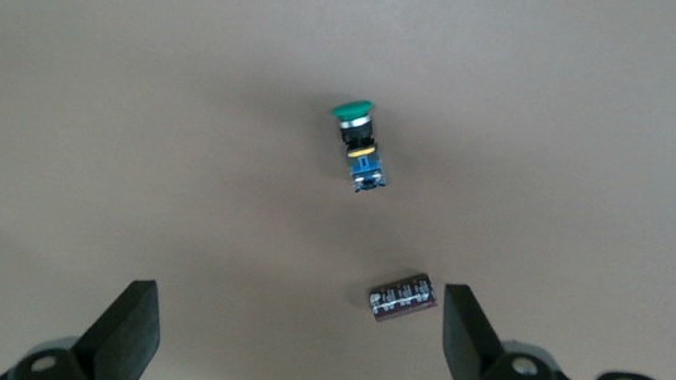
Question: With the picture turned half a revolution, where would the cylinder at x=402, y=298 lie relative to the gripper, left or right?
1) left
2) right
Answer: 1

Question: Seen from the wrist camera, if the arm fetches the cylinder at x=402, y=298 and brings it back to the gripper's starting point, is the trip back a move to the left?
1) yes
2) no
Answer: 1

